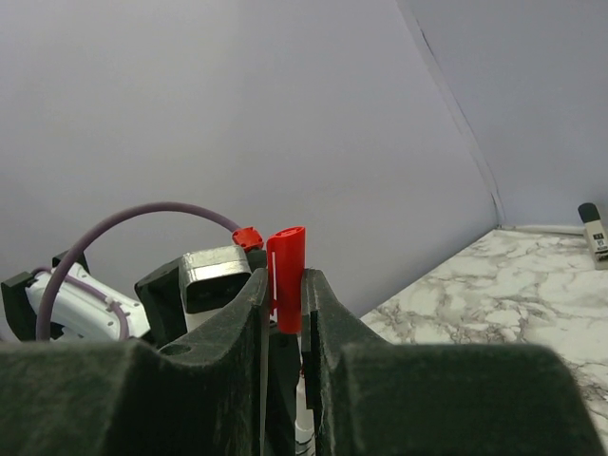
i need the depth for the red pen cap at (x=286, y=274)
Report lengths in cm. around 14.0cm
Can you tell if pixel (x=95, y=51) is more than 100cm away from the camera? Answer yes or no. no
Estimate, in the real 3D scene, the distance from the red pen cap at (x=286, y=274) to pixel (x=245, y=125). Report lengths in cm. around 65.5cm
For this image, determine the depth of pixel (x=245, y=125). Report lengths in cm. around 74.5cm
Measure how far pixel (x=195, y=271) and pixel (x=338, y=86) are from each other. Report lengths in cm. around 67.1cm
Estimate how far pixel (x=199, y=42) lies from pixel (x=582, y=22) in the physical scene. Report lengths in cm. around 63.7cm
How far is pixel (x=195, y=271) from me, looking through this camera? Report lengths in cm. around 22.3cm
